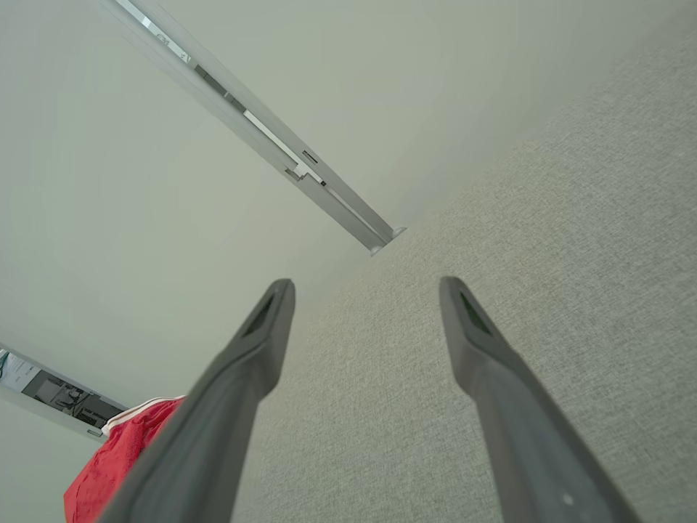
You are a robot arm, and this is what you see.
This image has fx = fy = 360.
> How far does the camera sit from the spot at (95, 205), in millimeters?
approximately 808 millimeters
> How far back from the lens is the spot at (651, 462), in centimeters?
approximately 14.4 centimeters
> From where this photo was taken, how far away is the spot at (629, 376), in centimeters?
approximately 16.8 centimeters
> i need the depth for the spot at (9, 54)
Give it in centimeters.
approximately 64.9 centimeters
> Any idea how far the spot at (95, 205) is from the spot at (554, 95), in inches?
approximately 38.5 inches
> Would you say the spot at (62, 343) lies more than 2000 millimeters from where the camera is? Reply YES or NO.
NO
